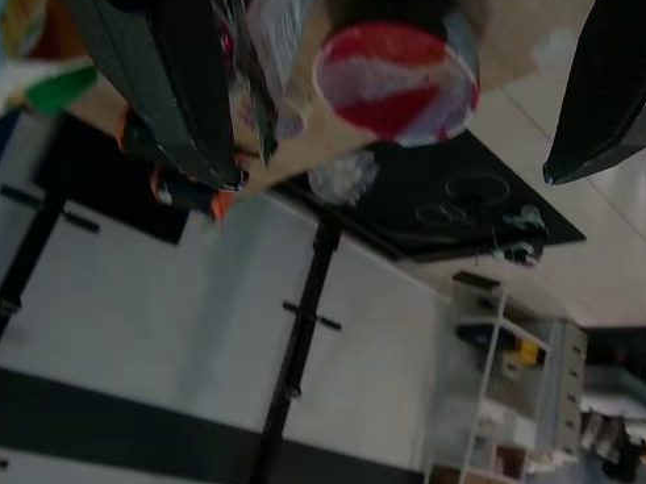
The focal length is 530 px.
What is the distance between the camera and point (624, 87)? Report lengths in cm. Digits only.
8
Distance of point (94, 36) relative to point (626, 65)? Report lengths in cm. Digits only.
7
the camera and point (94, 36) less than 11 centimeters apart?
yep
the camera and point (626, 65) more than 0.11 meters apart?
nope
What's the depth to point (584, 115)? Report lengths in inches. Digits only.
4
